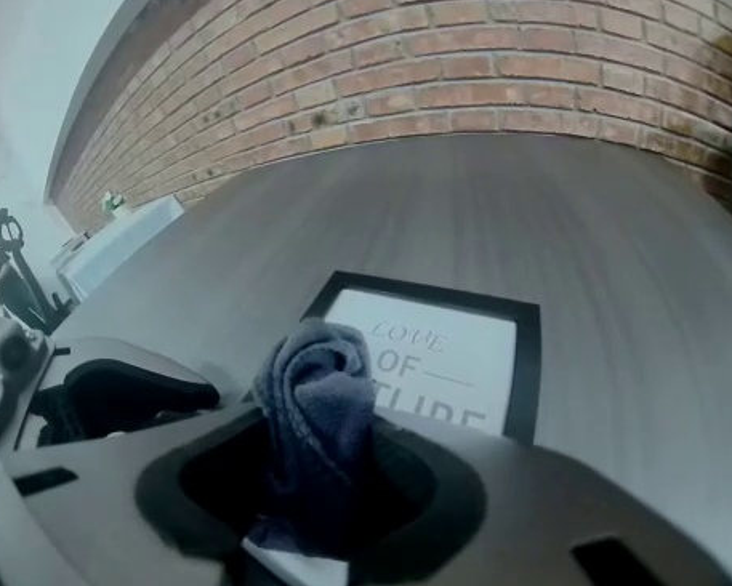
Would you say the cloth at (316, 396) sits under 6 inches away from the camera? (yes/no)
Yes.

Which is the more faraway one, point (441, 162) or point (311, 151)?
Point (311, 151).

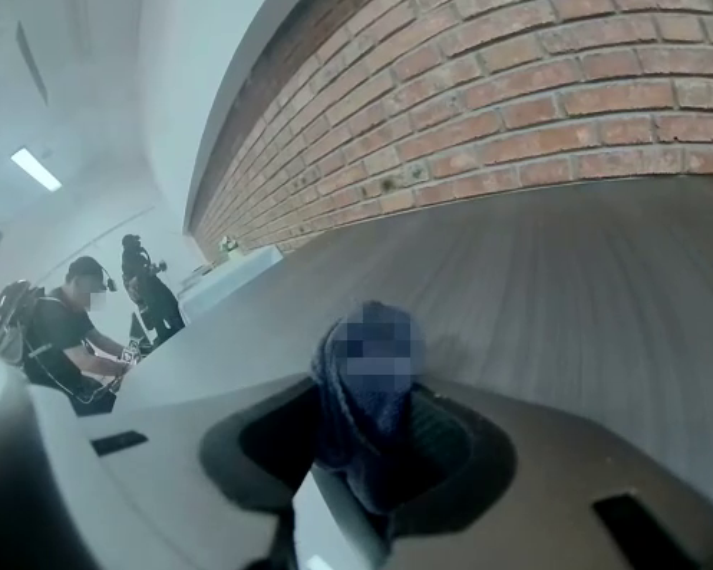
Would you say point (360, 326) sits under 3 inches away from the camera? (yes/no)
No.

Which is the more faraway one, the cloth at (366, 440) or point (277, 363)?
Point (277, 363).

